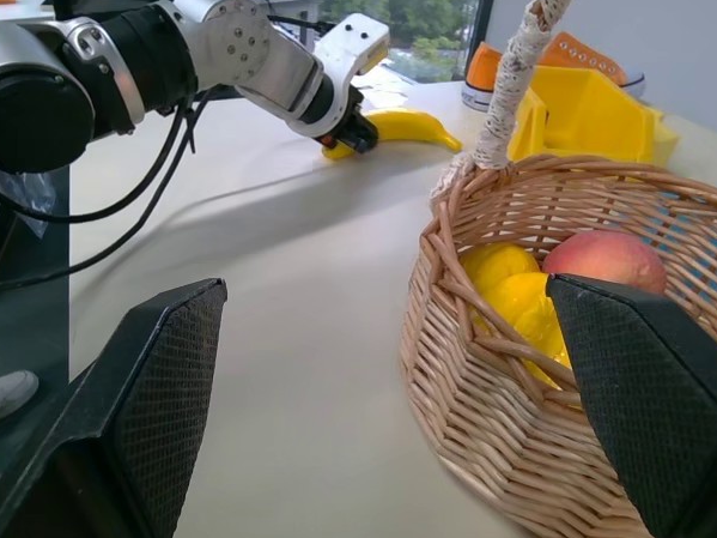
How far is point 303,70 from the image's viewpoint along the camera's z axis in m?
0.366

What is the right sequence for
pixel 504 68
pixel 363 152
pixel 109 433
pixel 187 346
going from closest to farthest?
pixel 109 433 → pixel 187 346 → pixel 504 68 → pixel 363 152

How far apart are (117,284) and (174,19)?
170 mm

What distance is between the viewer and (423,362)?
22.4cm

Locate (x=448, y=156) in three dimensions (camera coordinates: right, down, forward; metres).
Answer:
(0.097, -0.122, 0.514)

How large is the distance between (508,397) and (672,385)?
0.374ft

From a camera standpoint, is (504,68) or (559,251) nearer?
(504,68)

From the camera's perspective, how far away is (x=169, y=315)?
0.074m

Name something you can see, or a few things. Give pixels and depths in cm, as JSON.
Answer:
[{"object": "basket", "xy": [505, 428], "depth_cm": 18.4}, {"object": "banana", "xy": [405, 127], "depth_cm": 52.0}]

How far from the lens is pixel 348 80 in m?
0.408

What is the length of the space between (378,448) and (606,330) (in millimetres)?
171

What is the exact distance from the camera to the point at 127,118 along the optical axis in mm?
273

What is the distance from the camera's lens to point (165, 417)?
68mm

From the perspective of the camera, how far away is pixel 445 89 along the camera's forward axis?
27.74 inches

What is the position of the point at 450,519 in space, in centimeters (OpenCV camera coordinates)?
(4.0, 11.0, 20.6)

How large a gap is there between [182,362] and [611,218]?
11.60 inches

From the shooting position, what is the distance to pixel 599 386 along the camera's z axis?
0.278 feet

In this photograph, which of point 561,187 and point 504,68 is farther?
point 561,187
